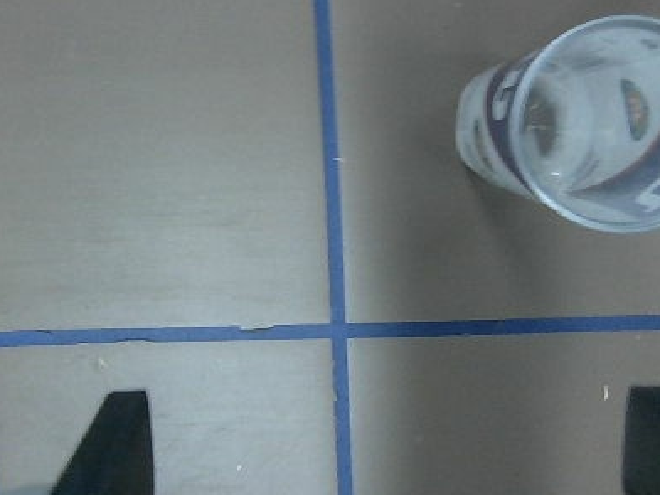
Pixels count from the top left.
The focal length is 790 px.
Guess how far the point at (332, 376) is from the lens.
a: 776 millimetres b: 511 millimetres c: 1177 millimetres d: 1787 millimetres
b: 511 millimetres
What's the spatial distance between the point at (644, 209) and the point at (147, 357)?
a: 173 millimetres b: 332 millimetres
b: 332 millimetres
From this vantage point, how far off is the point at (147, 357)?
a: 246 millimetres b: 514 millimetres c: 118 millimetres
b: 514 millimetres
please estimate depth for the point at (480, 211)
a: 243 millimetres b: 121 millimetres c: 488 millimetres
c: 488 millimetres
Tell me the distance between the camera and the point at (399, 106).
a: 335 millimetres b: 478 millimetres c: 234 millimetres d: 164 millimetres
b: 478 millimetres
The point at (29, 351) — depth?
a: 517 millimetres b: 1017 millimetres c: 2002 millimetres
a: 517 millimetres
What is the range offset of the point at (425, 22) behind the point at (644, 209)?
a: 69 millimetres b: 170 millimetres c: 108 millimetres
b: 170 millimetres
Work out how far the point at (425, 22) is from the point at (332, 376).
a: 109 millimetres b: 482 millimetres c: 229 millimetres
c: 229 millimetres
